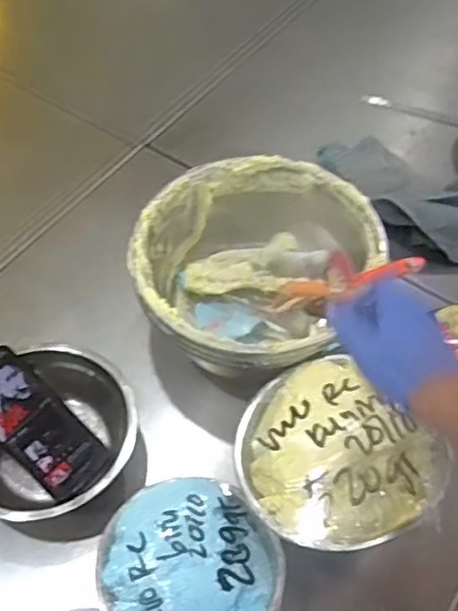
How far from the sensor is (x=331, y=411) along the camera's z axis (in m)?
0.58

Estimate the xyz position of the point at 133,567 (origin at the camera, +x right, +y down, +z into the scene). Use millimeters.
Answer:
(-86, 233, 541)

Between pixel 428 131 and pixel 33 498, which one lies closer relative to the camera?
pixel 33 498

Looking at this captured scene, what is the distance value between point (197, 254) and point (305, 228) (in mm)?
140

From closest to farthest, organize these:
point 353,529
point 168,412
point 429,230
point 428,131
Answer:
point 353,529 → point 168,412 → point 429,230 → point 428,131

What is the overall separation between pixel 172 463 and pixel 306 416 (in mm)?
193

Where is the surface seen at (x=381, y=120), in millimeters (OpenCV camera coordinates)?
(245, -293, 1070)

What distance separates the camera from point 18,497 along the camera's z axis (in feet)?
2.15

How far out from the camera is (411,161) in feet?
3.22

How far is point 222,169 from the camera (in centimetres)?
77.9

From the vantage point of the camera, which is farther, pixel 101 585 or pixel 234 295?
pixel 234 295

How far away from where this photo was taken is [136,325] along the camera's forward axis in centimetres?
80.5

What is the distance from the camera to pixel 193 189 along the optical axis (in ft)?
2.53

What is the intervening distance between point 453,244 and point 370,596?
448 mm

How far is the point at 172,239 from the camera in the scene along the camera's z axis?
0.77 meters

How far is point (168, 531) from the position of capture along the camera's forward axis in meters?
0.56

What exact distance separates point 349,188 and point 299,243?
0.322ft

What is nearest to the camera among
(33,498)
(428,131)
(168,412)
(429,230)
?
(33,498)

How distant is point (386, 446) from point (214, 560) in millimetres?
184

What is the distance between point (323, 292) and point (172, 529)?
291 mm

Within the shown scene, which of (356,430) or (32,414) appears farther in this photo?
(32,414)

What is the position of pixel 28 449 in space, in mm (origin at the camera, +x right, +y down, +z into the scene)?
(-212, 153, 655)

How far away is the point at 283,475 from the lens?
0.57m
